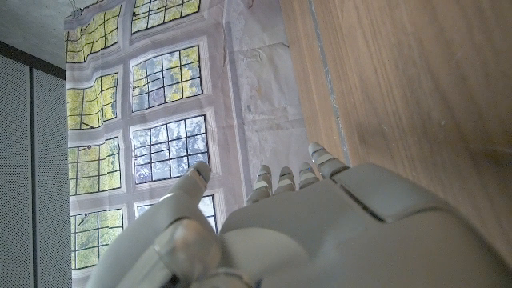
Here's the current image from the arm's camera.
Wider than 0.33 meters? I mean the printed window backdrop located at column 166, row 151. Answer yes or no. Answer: no
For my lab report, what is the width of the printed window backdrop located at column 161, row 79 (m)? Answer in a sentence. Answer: The printed window backdrop located at column 161, row 79 measures 0.169 meters across.
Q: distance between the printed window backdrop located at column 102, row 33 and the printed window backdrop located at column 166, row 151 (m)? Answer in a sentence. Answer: From the printed window backdrop located at column 102, row 33 to the printed window backdrop located at column 166, row 151 it is 0.570 meters.
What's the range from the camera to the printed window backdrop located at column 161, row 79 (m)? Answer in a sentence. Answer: From the viewpoint of this photo, the printed window backdrop located at column 161, row 79 is 0.626 meters away.
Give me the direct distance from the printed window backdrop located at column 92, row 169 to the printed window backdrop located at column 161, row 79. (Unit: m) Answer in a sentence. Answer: The distance from the printed window backdrop located at column 92, row 169 to the printed window backdrop located at column 161, row 79 is 0.416 meters.
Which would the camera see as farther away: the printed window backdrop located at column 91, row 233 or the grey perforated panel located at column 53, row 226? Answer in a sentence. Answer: Comparing the printed window backdrop located at column 91, row 233 with the grey perforated panel located at column 53, row 226, the object at greater depth is the grey perforated panel.
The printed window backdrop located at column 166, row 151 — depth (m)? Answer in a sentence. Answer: The printed window backdrop located at column 166, row 151 has a depth from the camera of 0.589 meters.
